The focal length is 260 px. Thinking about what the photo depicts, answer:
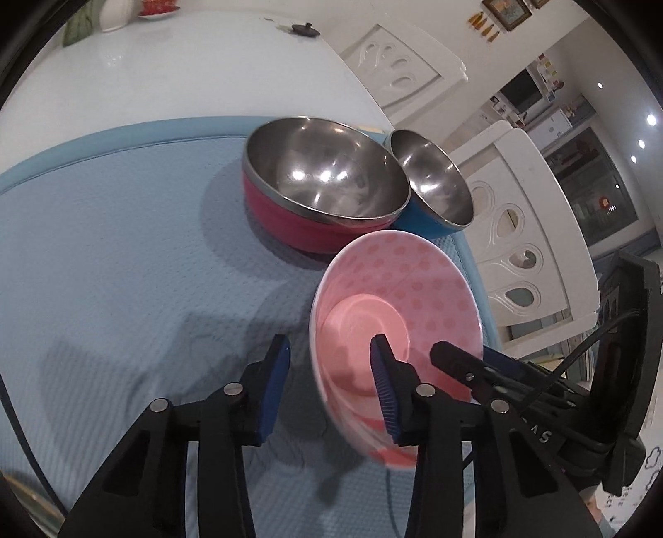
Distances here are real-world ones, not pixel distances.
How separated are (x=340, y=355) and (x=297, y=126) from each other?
178mm

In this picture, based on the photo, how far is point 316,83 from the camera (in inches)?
12.64

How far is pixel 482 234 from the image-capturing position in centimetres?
35.6

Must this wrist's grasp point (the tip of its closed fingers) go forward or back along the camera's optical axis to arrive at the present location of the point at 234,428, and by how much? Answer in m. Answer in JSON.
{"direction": "back", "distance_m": 0.069}

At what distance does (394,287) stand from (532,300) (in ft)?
0.98

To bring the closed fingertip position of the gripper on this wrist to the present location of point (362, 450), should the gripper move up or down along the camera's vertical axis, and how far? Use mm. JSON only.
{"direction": "down", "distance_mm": 44}

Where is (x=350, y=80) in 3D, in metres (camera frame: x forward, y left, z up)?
(0.379, -0.040, 0.370)

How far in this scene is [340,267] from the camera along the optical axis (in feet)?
0.48

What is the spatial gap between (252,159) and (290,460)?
0.668ft

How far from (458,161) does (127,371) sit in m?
0.48

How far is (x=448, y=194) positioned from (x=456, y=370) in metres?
0.20

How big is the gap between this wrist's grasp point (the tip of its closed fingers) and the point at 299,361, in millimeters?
49

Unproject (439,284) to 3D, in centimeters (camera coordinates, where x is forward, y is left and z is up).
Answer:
(18.2, -8.4, -0.8)

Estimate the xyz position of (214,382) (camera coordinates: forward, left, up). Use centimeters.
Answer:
(13.8, 7.3, -6.8)

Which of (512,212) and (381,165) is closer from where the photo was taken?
(381,165)

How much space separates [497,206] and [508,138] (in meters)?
0.12

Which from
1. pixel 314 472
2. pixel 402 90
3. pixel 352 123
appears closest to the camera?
pixel 314 472

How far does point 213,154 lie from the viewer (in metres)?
0.19

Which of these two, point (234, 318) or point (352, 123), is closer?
point (234, 318)

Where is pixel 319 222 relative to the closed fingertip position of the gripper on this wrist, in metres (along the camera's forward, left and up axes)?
(0.007, 0.005, 0.064)

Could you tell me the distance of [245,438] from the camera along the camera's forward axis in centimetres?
6.3

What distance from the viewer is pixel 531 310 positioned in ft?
1.03

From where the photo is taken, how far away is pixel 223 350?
14.8 centimetres

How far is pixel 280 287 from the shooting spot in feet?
0.59

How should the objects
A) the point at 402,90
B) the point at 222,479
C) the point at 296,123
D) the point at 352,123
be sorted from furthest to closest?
the point at 402,90 > the point at 352,123 > the point at 296,123 > the point at 222,479

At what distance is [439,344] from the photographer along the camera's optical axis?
6.12 inches

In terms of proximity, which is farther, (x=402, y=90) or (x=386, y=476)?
(x=402, y=90)
